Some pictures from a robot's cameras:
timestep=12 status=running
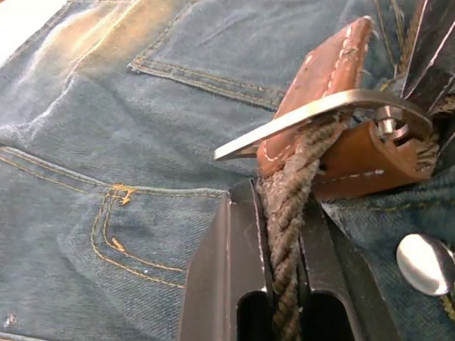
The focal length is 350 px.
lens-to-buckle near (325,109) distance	6.8 centimetres
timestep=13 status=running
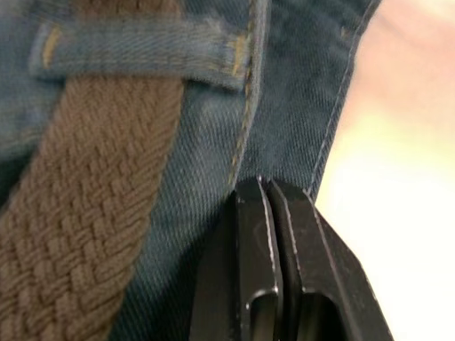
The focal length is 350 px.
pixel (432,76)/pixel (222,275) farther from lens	Pixel (432,76)
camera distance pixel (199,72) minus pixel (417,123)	-3.0 centimetres
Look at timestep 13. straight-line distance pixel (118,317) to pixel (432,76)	13.2 centimetres
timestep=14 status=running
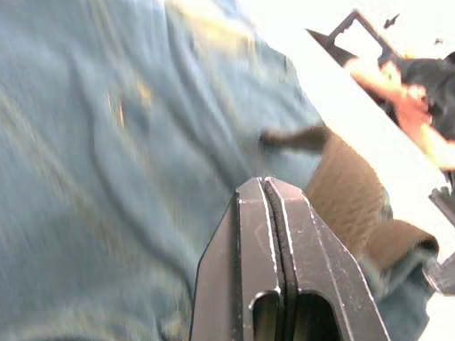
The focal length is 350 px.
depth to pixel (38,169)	14.2 centimetres
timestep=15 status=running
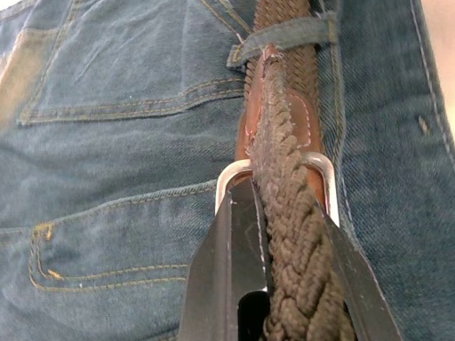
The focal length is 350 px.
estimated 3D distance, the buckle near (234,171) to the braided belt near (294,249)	4.1 centimetres
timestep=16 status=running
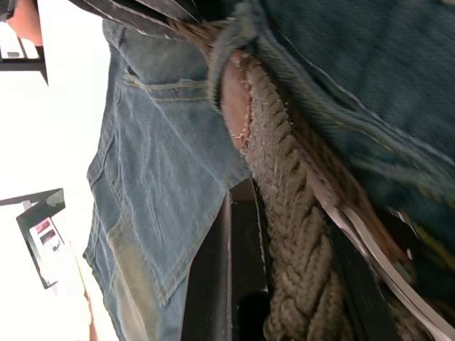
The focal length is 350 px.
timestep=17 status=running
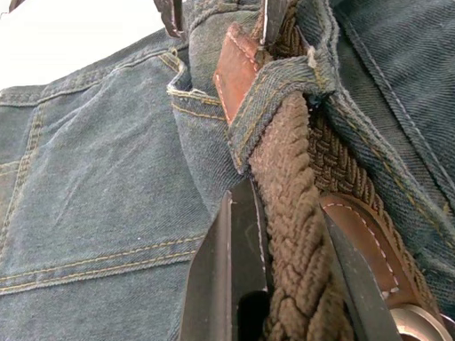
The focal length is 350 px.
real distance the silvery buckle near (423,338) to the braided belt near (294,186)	4.3 centimetres
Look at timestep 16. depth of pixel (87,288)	61.8 centimetres
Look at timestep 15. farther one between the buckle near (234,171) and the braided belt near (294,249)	The buckle
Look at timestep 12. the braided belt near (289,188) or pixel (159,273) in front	The braided belt near (289,188)
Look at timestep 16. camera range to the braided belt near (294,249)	6.1 centimetres
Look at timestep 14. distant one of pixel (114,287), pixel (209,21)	Pixel (209,21)
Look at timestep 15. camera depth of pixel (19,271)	19.5 centimetres
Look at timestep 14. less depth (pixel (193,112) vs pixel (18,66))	Pixel (18,66)
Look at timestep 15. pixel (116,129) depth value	20.9 centimetres
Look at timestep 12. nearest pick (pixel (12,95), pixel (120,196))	Pixel (120,196)
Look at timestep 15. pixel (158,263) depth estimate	15.3 centimetres
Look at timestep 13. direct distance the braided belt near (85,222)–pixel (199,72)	4.5 centimetres
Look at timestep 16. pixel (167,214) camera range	25.4 centimetres
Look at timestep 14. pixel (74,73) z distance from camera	18.3 centimetres
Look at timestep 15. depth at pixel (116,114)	21.6 centimetres
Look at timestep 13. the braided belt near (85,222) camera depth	7.0 centimetres
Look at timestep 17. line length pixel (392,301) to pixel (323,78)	5.6 centimetres
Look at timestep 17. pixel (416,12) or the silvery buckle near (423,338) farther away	Pixel (416,12)
